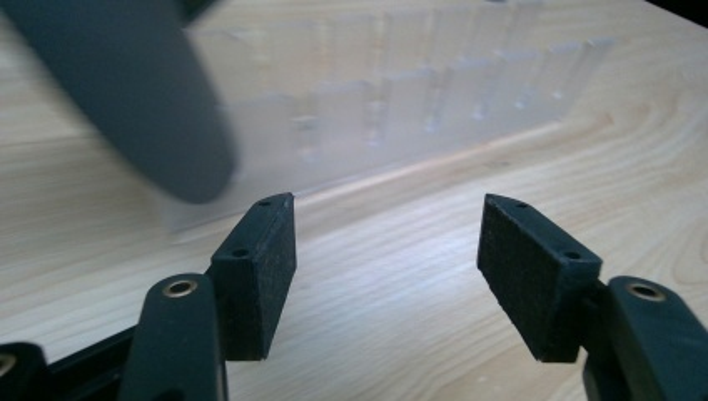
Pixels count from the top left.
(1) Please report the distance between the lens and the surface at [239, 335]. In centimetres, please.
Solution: 7.4 cm
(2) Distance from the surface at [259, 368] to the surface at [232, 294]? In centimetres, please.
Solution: 13.4 cm
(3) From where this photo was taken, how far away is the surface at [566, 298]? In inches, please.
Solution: 2.8 in
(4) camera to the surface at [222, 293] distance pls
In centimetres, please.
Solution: 7.1 cm
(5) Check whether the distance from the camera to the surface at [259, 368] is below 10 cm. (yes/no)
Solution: no
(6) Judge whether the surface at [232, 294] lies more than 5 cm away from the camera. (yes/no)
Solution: yes
